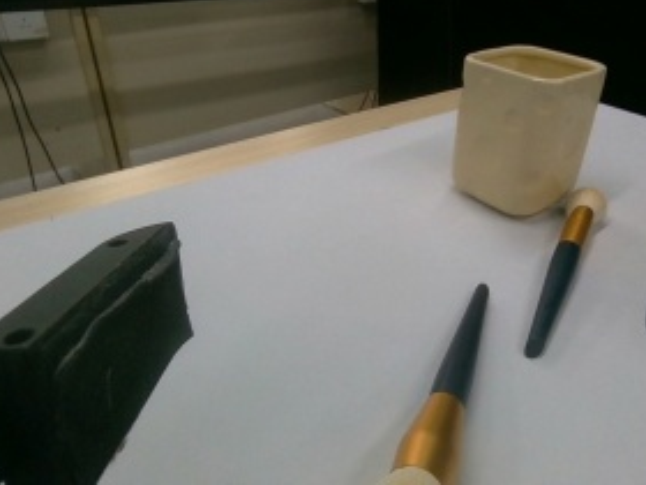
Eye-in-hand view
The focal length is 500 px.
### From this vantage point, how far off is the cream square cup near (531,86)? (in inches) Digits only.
12.9

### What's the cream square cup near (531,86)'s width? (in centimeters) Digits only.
9.7

